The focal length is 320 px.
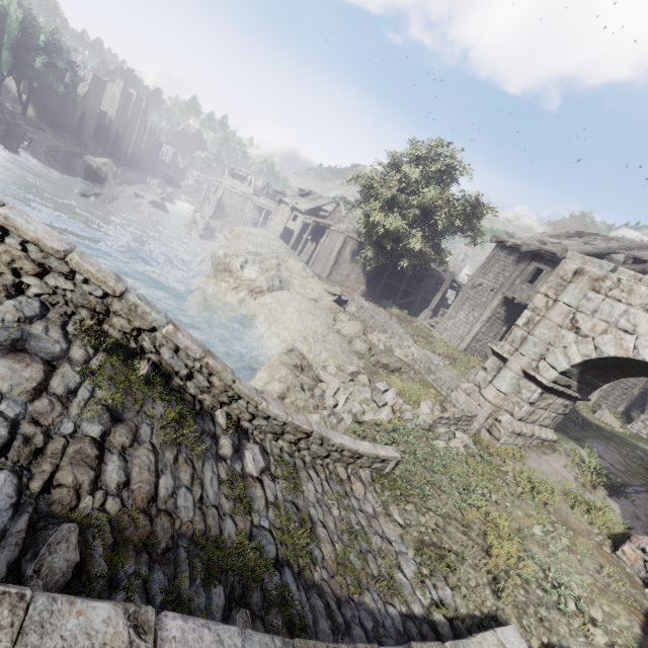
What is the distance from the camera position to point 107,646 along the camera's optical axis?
1.63m

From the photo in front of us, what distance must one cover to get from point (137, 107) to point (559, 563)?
87.1 m

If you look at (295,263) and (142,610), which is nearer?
(142,610)

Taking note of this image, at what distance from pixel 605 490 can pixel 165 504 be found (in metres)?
12.3

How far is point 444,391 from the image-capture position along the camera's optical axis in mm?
13039

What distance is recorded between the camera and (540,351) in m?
10.1

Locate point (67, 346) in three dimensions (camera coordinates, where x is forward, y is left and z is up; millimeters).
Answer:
(3744, 2966, -263)

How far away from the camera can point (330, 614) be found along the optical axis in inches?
168

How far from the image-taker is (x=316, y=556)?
490cm

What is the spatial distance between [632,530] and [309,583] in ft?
30.4

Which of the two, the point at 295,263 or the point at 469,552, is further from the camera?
the point at 295,263

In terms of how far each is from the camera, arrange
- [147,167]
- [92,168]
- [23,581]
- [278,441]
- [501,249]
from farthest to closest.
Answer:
1. [147,167]
2. [92,168]
3. [501,249]
4. [278,441]
5. [23,581]

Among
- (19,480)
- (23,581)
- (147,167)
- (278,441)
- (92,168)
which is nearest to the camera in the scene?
(23,581)

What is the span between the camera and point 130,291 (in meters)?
4.42

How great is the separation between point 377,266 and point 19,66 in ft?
148

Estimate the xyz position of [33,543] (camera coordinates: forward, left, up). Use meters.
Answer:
(2.24, 2.00, -1.51)

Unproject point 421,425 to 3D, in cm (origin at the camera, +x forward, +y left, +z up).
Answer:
(999, -301, -314)

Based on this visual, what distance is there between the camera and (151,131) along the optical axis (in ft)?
244

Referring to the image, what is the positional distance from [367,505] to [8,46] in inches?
2080

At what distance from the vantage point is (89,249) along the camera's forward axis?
17859mm

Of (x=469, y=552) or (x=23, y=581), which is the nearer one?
(x=23, y=581)

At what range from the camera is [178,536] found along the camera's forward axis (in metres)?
3.24

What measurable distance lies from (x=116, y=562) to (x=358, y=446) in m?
5.64
